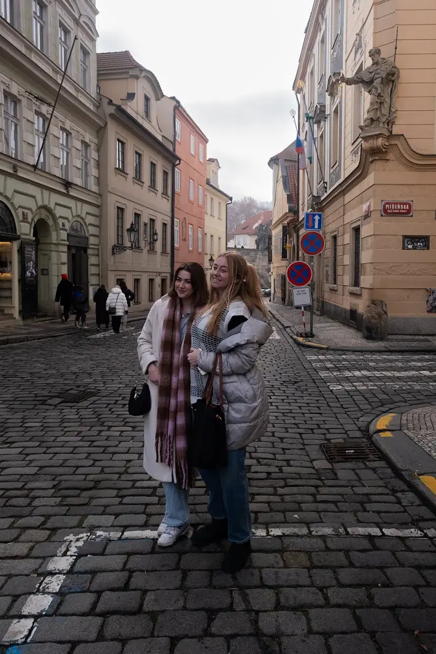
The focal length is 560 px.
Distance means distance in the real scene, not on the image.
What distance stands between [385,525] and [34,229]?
1936cm

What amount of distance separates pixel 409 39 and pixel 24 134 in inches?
462

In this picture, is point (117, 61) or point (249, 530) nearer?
point (249, 530)

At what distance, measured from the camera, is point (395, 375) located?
9233 mm

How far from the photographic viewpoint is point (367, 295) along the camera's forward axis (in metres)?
14.7

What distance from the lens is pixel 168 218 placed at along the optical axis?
3550 cm

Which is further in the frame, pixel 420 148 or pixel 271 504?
pixel 420 148

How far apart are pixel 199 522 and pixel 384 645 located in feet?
5.03

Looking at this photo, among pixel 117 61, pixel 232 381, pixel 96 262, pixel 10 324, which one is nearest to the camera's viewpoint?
pixel 232 381

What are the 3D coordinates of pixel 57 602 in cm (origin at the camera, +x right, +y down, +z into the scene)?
(-78, 135, 274)

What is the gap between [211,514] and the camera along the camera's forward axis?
3462mm

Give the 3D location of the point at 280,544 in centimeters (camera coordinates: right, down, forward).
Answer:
(37, 130, 336)

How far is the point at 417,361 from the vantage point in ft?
35.6

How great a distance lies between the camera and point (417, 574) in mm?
2998

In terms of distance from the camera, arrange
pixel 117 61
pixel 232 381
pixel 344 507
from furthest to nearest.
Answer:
pixel 117 61, pixel 344 507, pixel 232 381

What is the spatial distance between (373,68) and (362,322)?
20.6 ft

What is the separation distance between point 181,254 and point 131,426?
3448 cm

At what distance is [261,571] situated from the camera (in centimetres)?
305

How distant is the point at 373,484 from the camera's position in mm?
4399

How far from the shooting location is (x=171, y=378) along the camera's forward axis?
3.25m

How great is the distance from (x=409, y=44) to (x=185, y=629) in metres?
14.9

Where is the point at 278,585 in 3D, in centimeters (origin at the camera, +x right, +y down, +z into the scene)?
(32, 134, 291)

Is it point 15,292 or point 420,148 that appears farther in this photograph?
point 15,292
